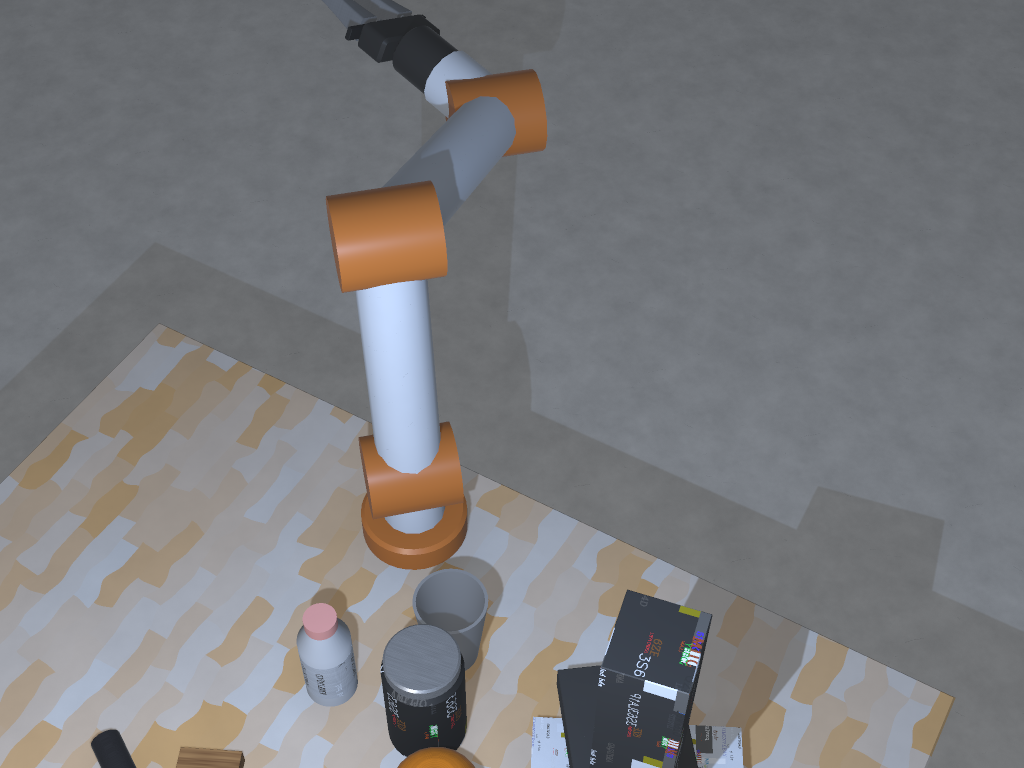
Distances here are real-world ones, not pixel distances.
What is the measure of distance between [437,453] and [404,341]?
15.7cm

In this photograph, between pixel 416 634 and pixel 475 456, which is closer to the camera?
pixel 416 634

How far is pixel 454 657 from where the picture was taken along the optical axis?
1213mm

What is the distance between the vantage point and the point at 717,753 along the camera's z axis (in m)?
1.271

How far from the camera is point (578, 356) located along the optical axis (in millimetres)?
2439

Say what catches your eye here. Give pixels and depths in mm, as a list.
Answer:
- cup (454, 608): 1354 mm
- jar (424, 689): 1193 mm

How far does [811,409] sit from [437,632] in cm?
128.1

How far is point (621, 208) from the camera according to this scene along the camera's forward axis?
2.674 meters

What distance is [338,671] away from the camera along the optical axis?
50.57 inches

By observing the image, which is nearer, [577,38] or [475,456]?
[475,456]

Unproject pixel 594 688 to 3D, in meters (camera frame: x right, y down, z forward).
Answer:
(0.074, 0.273, 1.279)

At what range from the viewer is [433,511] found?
1396 mm

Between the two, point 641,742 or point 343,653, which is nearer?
point 641,742

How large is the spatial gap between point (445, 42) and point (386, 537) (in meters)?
0.501

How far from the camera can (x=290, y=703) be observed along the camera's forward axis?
1331 mm

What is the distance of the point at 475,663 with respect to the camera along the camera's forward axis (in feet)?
4.458

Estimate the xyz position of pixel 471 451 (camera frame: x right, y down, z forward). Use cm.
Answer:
(-6.5, 10.9, 230.8)

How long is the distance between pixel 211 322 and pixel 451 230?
1.547 feet
